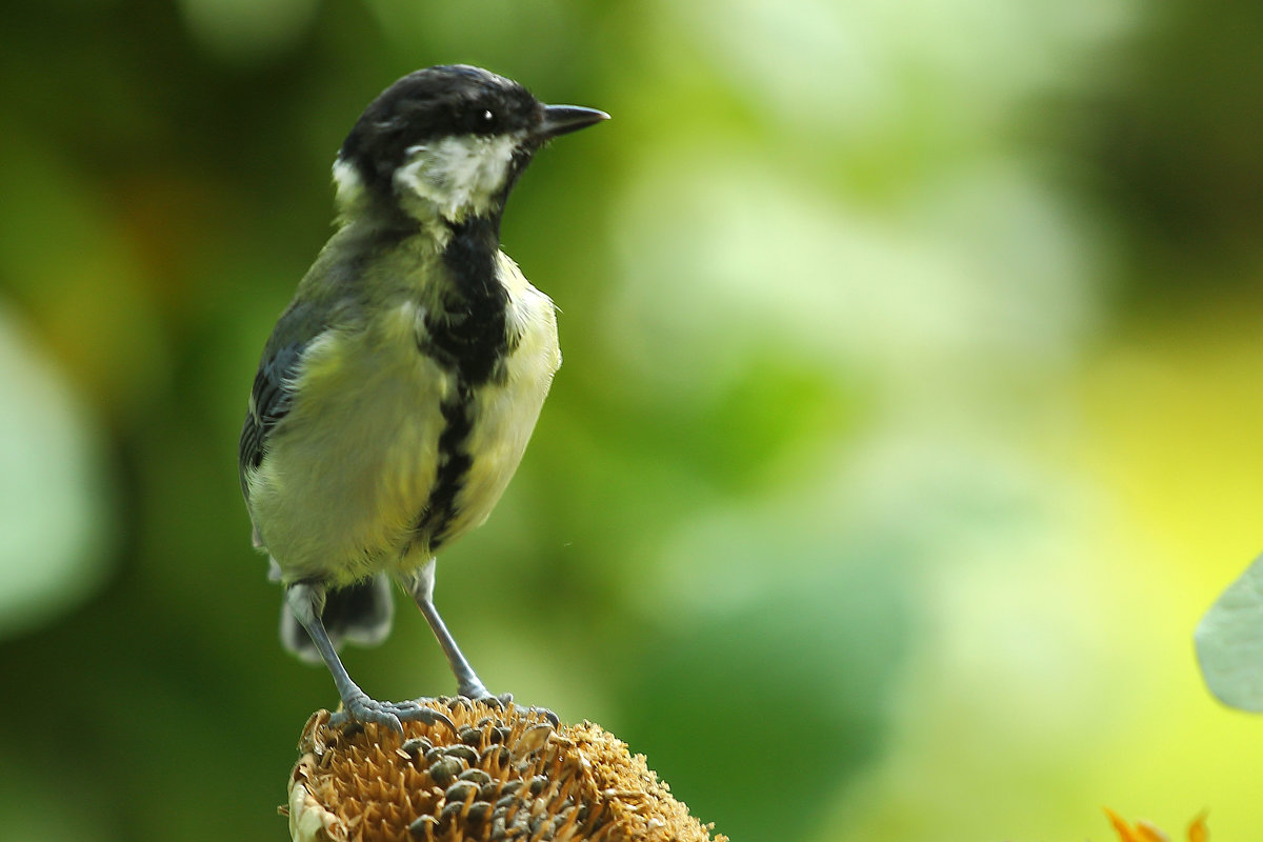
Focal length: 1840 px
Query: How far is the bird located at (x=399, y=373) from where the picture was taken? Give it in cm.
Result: About 23.5 centimetres
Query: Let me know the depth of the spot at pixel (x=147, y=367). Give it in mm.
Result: About 335 millimetres
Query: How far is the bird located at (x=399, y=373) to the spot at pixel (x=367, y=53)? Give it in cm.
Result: About 12.6 centimetres
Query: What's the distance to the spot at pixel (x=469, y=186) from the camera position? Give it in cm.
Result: About 24.1 centimetres
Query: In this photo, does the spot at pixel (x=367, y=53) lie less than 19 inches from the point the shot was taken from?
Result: Yes
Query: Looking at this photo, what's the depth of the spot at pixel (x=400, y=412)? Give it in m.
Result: About 0.236 metres
